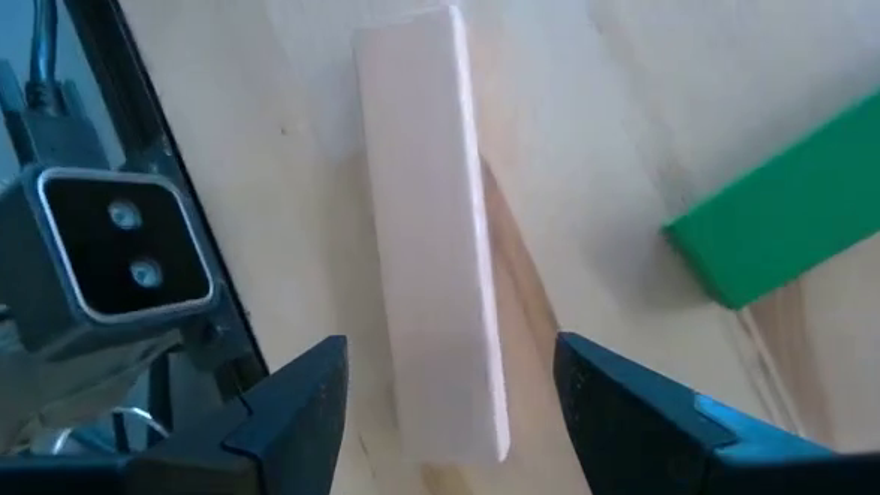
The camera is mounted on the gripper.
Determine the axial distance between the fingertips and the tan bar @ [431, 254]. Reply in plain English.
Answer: The tan bar @ [431, 254] lies ahead of the gripper tips, along the gripper axis, by 3.1 cm.
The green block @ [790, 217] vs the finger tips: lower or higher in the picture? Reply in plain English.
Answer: In the picture, the green block @ [790, 217] appears higher than the finger tips.
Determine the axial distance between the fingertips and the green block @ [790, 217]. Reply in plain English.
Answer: The green block @ [790, 217] lies ahead of the gripper tips, along the gripper axis, by 0.7 cm.
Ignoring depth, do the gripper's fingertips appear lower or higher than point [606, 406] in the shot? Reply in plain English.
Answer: In the shot, the gripper's fingertips appear higher than point [606, 406].
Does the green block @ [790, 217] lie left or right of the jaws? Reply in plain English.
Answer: Relative to the end effector, the green block @ [790, 217] falls on the right.
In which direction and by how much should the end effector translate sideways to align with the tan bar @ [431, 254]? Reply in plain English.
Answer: With respect to the gripper tips, the lateral displacement of the tan bar @ [431, 254] is 0.4 cm left.
